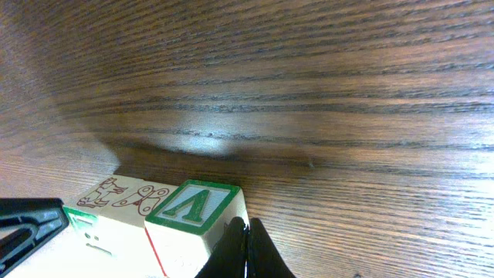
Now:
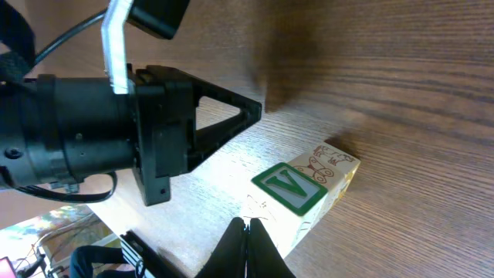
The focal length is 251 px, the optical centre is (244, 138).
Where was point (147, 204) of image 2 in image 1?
out of view
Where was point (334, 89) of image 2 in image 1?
[96, 126]
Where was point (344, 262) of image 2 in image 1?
out of view
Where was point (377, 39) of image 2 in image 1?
[95, 59]
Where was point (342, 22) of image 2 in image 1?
[60, 45]
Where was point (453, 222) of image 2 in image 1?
hidden
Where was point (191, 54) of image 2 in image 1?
out of view
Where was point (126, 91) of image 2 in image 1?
out of view
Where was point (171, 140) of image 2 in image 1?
out of view
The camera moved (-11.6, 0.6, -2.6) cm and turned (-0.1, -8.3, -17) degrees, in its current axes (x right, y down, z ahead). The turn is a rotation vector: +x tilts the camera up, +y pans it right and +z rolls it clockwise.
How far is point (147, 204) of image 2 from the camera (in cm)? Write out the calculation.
Match in image 1: out of view, so can't triangulate
Depth ~ 13.2 cm
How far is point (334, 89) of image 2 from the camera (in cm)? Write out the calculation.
Match in image 1: (96, 126)
Lens distortion: small
Corrected for the turn = (96, 126) rotated by (0.1, 8.3, 17) degrees = (150, 92)
Disparity in x = 150 - 334 = -184 px
Pixels from centre = 150 - 244 = -94 px
Depth = (focal length * move right - pixels from centre * move ahead) / disparity = (251 * (-11.6) - (-94) * (-2.6)) / (-184) = (-2911.6 - 244.4) / (-184) = -3156 / (-184) = 17.2 cm
